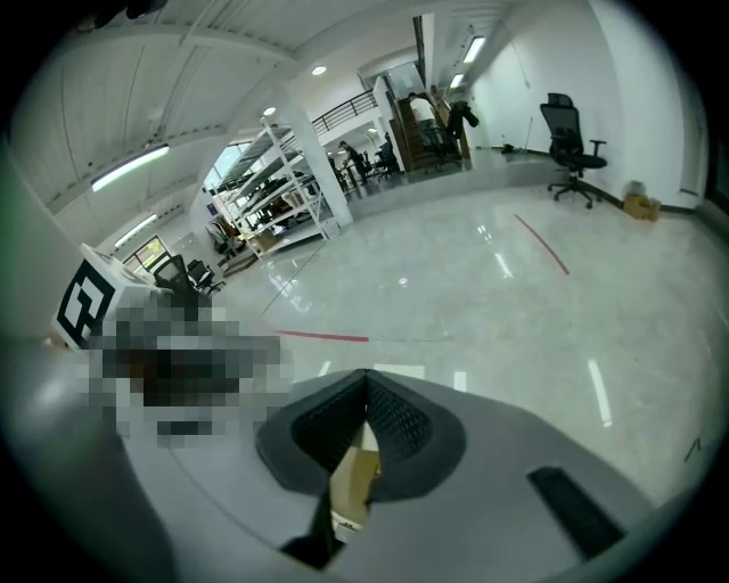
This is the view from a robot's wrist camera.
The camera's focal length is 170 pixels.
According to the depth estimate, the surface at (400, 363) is 0.7 m from the camera.
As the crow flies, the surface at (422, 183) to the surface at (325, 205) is 2.1 m.
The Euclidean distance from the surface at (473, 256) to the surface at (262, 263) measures 3.7 m.
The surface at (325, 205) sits 3.3 m from the camera.
